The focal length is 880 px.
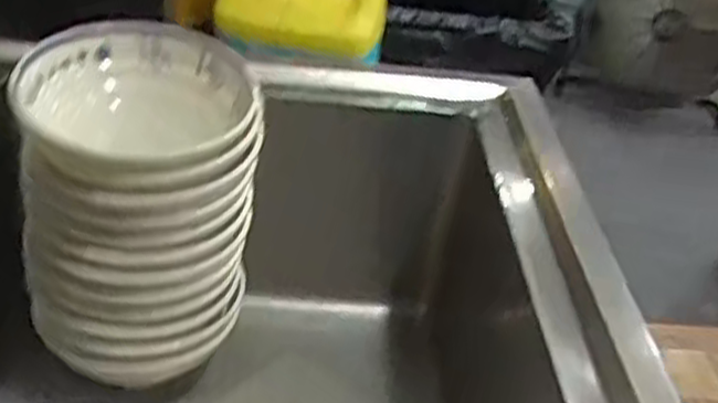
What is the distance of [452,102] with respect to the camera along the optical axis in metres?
1.05

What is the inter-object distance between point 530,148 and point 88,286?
18.53 inches

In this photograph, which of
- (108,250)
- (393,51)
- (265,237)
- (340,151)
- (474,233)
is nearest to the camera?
(108,250)

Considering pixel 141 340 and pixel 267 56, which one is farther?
pixel 267 56

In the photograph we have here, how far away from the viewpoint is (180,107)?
2.785ft

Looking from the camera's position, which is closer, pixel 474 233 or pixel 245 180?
pixel 245 180

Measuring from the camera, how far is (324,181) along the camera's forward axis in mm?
1101

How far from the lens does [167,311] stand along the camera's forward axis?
2.794ft

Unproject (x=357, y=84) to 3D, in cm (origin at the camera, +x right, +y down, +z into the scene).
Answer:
(-0.2, -13.0, 98.0)

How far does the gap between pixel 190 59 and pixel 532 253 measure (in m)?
0.38

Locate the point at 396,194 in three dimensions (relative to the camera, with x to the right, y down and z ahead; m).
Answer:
(0.044, -0.008, 1.058)

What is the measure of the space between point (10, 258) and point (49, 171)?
171mm

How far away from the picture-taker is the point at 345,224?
44.20 inches

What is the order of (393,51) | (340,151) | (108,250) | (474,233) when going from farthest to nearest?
(393,51) → (340,151) → (474,233) → (108,250)

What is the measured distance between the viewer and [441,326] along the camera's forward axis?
1.04m

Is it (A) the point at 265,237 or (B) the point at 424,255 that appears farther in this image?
(A) the point at 265,237

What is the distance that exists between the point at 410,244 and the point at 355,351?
0.491 ft

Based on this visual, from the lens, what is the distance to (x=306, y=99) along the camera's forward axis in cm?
102.1

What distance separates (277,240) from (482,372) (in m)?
0.34

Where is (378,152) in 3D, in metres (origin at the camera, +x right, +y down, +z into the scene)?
(0.022, -0.056, 1.028)

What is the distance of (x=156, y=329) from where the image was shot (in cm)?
85.8

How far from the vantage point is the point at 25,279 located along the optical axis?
87.0cm

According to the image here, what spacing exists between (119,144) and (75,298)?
0.15 m
